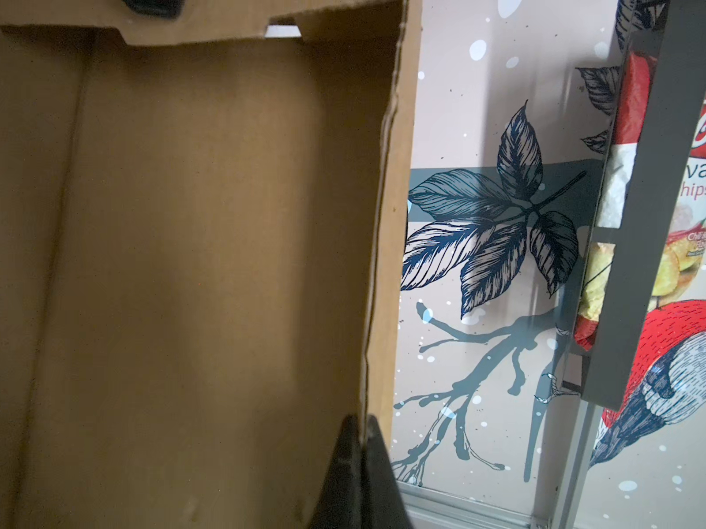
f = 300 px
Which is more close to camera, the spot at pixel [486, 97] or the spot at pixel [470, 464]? spot at pixel [486, 97]
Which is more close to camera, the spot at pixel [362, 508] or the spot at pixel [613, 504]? spot at pixel [362, 508]
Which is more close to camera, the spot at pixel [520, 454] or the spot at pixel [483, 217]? spot at pixel [483, 217]
